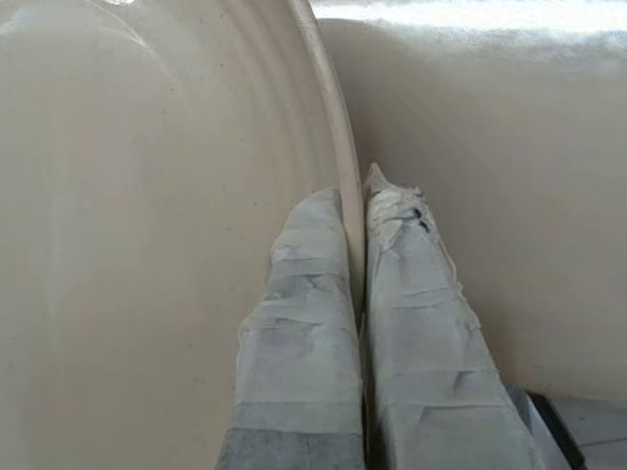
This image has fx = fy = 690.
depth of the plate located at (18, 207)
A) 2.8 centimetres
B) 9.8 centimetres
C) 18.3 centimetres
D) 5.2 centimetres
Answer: C)
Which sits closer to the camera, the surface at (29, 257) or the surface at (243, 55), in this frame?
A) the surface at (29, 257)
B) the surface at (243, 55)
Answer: B)
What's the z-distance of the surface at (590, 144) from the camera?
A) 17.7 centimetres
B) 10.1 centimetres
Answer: A)
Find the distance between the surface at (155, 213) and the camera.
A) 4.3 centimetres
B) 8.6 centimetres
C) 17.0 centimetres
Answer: C)
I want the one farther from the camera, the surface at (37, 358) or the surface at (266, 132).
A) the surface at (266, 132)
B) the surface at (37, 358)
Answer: B)
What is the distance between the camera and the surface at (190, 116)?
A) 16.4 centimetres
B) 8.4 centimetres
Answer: A)
